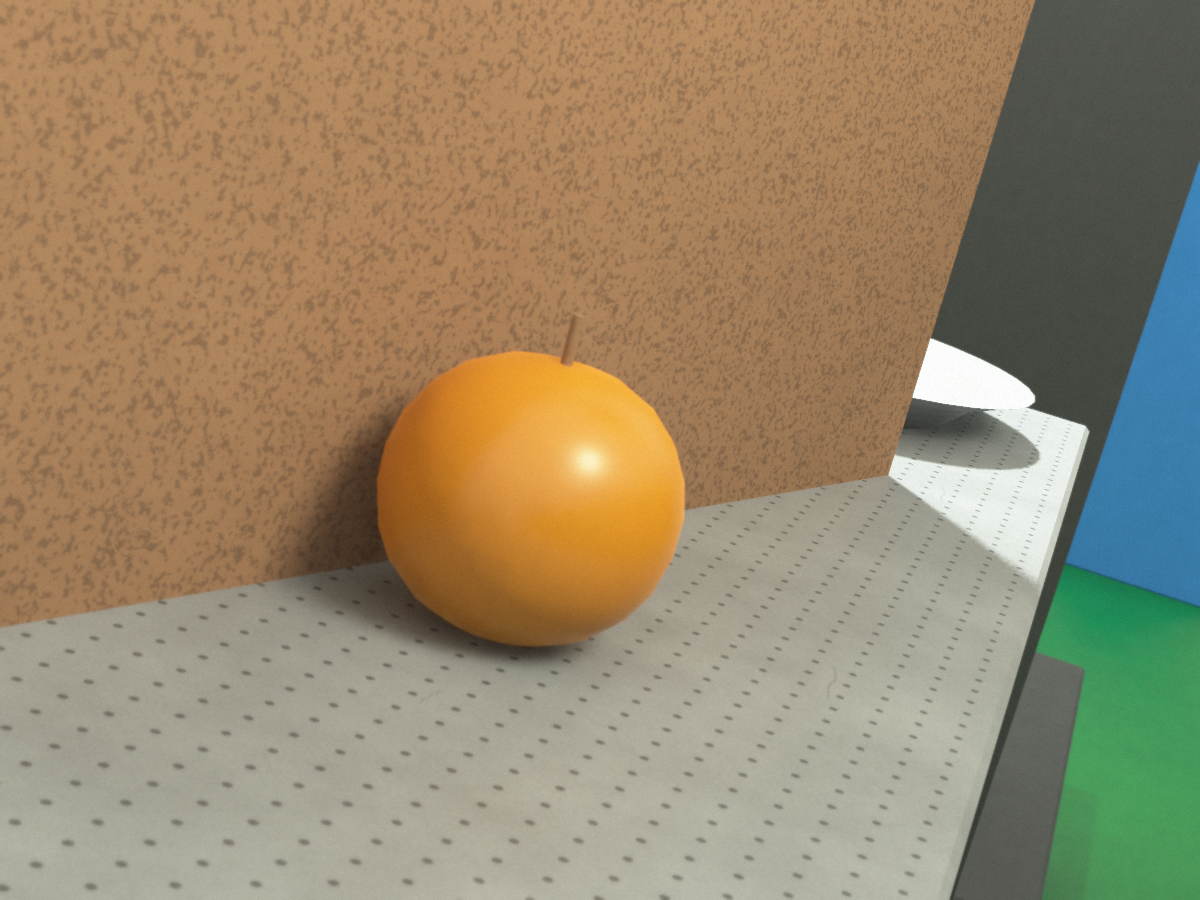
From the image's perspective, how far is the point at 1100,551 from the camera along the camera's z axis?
367.9cm

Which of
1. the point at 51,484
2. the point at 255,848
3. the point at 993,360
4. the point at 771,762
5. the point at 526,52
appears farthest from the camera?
the point at 993,360

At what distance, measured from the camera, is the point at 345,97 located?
39.0 cm

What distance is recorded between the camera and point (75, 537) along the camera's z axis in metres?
0.373

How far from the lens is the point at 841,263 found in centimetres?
57.6

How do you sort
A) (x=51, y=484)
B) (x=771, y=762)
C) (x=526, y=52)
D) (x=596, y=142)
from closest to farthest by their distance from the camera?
(x=51, y=484)
(x=771, y=762)
(x=526, y=52)
(x=596, y=142)

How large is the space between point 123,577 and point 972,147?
32.2cm

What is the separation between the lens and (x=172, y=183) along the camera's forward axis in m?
0.362

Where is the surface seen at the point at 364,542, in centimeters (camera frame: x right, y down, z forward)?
(-4.9, 1.9, 44.4)

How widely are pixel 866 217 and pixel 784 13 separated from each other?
0.089 meters

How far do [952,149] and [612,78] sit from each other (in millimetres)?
180

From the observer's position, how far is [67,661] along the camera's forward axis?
36.0cm

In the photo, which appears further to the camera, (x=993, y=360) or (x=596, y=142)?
(x=993, y=360)

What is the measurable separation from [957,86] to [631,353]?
0.500 ft

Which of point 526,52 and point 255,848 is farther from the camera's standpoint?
point 526,52

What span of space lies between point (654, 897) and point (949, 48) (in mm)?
321

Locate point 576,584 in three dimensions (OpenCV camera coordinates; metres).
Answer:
(-0.004, 0.025, 0.400)

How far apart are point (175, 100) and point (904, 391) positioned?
0.331 meters

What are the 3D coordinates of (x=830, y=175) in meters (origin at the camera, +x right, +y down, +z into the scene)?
(0.060, -0.072, 0.553)

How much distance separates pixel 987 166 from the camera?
1.022 meters

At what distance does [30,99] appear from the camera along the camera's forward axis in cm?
33.1

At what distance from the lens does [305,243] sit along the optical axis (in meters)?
0.395

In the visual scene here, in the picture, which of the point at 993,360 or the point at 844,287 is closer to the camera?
the point at 844,287
